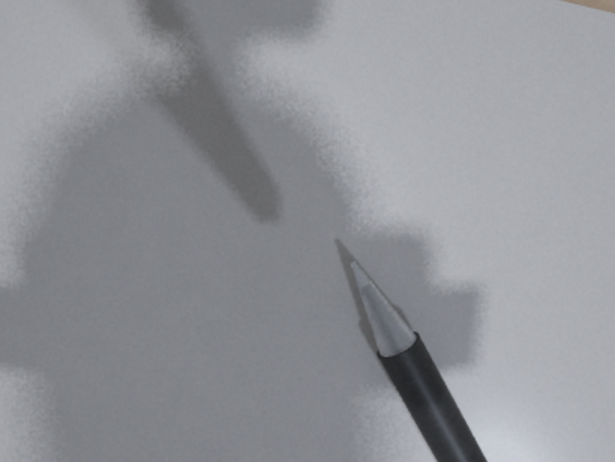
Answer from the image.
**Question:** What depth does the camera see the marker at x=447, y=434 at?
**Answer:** Maybe 0.172 metres.

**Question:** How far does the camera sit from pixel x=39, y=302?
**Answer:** Roughly 0.170 metres from the viewpoint.

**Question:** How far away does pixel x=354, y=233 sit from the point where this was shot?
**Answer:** Estimated at 0.174 metres.

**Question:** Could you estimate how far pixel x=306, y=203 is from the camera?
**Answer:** Close to 0.171 metres.

